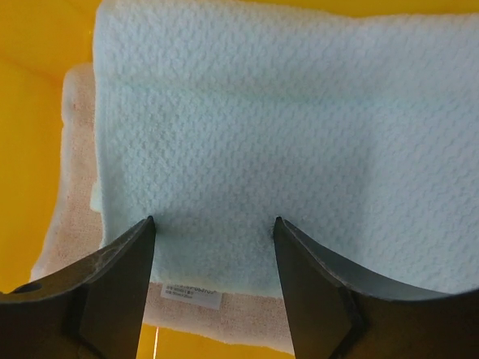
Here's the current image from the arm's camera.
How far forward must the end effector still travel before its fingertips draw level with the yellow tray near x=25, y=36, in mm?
It's 55 mm.
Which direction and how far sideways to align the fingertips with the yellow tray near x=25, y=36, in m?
From here, 0.08 m to the left.
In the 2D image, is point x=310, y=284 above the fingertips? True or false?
False.
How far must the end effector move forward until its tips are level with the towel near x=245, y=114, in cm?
3 cm ahead.
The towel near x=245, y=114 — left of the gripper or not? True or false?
false
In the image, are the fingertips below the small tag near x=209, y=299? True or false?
False.
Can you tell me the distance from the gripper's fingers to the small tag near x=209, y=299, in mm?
approx 34 mm
